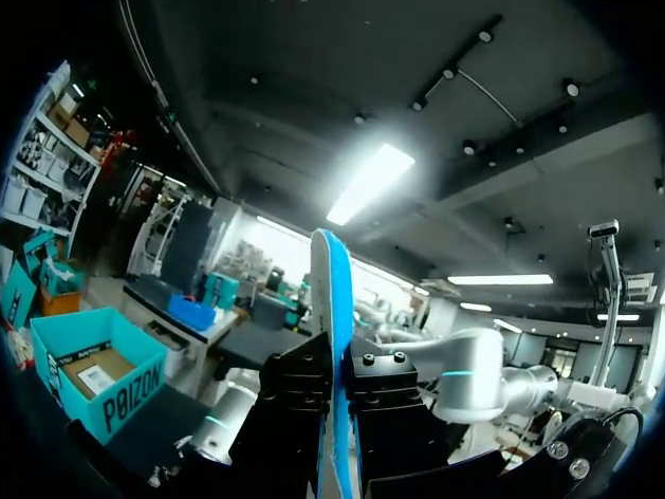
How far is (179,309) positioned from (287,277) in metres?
5.14

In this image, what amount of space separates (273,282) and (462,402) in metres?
6.25

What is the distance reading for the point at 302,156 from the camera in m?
4.03

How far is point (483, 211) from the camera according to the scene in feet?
10.11

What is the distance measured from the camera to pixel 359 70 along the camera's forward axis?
171.9cm

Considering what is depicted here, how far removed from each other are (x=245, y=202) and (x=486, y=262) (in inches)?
263.48

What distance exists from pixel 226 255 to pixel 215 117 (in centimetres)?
402.9

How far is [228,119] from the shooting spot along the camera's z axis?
11.061 ft

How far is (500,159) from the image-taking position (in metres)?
1.73

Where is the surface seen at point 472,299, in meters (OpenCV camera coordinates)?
(4.563, 1.617, 6.156)

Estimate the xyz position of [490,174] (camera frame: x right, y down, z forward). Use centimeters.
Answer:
(170.3, -83.7, 189.3)

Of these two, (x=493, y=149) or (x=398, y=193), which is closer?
(x=493, y=149)

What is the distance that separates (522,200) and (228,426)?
3.66m

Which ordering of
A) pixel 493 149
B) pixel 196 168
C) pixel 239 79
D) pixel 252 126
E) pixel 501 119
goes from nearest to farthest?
pixel 501 119 → pixel 493 149 → pixel 239 79 → pixel 252 126 → pixel 196 168

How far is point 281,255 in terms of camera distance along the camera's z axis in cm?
638.5

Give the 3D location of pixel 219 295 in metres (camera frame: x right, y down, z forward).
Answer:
(-0.995, 0.394, 1.750)

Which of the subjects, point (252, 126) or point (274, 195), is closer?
point (252, 126)

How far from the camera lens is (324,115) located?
8.564 feet

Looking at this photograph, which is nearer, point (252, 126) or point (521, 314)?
point (252, 126)

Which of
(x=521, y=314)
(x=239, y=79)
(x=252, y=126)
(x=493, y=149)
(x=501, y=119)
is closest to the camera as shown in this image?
(x=501, y=119)

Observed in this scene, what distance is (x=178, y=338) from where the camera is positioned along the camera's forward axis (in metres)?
1.40

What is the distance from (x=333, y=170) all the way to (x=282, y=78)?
2.17m

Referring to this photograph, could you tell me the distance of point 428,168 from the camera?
9.150 ft
